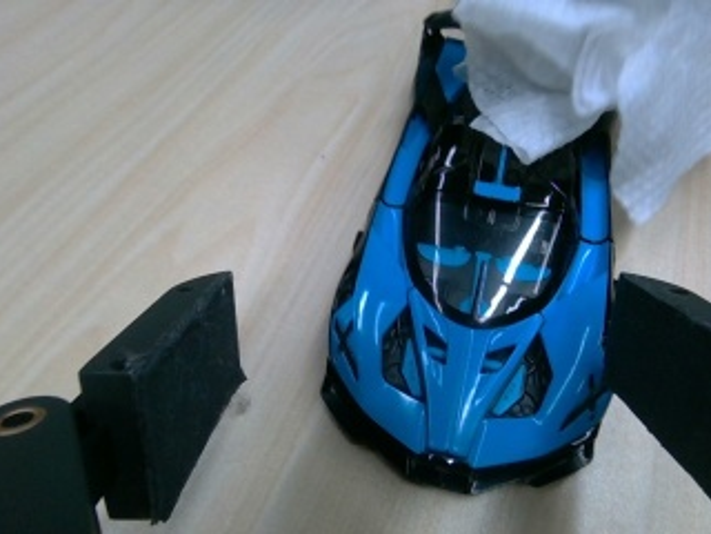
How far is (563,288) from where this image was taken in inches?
4.50

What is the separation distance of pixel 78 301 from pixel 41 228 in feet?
0.122

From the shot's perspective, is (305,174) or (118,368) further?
(305,174)

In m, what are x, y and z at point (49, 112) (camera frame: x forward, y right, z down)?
(0.203, -0.125, -0.063)

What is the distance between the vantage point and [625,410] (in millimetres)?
119

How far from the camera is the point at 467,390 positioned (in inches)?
4.17

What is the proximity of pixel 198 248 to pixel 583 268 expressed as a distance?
11.5 cm

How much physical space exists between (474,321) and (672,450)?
0.157 feet

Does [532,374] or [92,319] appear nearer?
[532,374]

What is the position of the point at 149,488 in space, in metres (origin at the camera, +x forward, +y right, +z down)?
(0.068, -0.028, 0.031)

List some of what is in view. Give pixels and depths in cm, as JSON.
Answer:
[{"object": "car", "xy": [476, 323], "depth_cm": 11.2}]

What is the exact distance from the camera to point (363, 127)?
7.30 inches

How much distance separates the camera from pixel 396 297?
11.8cm

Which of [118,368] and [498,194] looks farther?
[498,194]

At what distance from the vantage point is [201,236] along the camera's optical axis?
16.1 cm

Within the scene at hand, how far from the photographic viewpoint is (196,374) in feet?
0.268

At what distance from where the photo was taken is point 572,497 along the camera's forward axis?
0.109m

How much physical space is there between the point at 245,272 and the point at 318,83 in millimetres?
95
